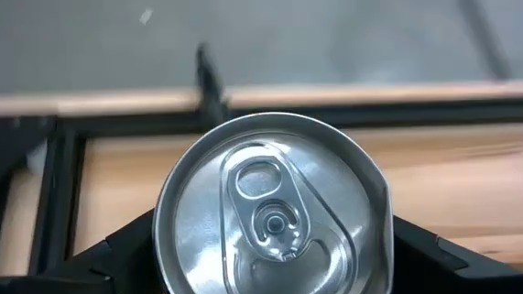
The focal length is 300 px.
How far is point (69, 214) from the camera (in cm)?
22.0
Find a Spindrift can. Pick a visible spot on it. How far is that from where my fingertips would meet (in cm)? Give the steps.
Where the fingertips would meet: at (262, 216), depth ≈ 11.0 cm
Spindrift can: at (273, 230), depth ≈ 7.2 cm
Forward = object depth − fingertip depth = 7.2 − 11.0 = -3.8 cm
Right of the fingertips ≈ -0.1 cm
Down from the fingertips ≈ -0.3 cm
Straight-line distance = √(forward² + right² + down²) = √((-3.8)² + (-0.1)² + (-0.3)²) = 3.8 cm
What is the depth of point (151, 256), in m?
0.080
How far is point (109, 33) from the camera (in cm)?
126.4
